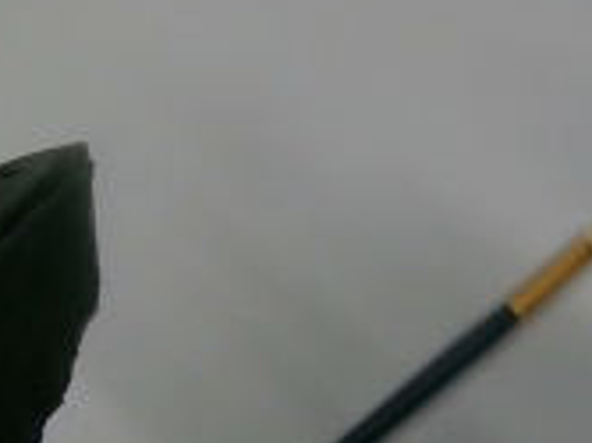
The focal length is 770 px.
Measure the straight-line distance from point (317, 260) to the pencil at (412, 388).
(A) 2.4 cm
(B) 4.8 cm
(B)
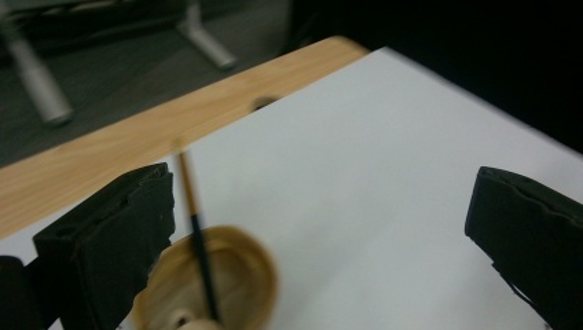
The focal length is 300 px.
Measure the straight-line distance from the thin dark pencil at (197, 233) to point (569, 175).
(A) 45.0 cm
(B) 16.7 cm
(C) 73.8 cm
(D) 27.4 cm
(A)
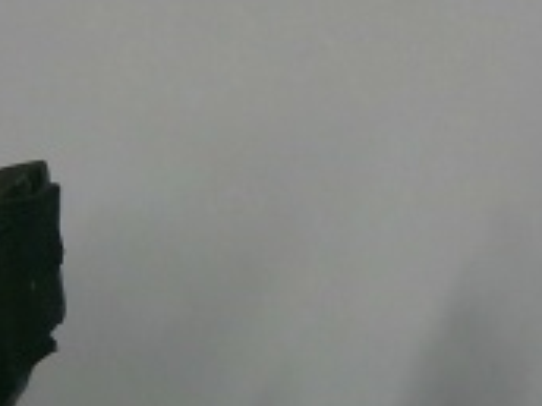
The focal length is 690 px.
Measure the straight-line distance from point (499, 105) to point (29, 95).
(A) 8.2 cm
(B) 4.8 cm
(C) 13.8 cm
(C)
